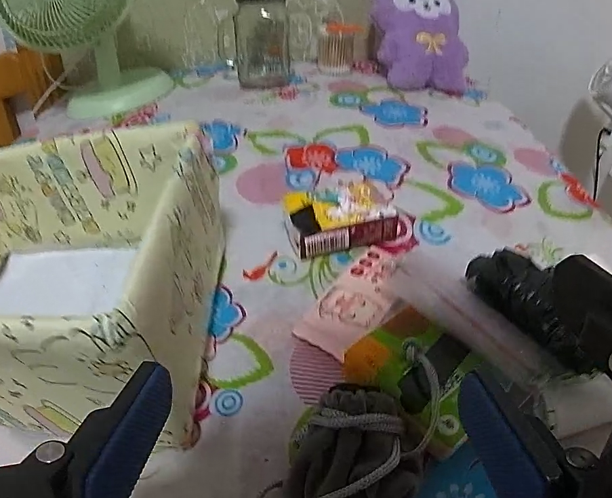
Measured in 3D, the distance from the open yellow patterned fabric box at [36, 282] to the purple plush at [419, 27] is 55.8 centimeters.
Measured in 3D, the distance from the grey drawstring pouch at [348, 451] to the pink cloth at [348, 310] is 9.8 centimeters.
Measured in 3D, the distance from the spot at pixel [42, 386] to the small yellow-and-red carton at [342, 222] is 20.9 centimeters.
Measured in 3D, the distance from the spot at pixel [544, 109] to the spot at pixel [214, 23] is 66.0 centimeters.
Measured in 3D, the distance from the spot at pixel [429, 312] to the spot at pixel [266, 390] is 9.6 centimeters.
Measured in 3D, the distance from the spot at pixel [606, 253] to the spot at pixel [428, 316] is 20.6 centimeters.
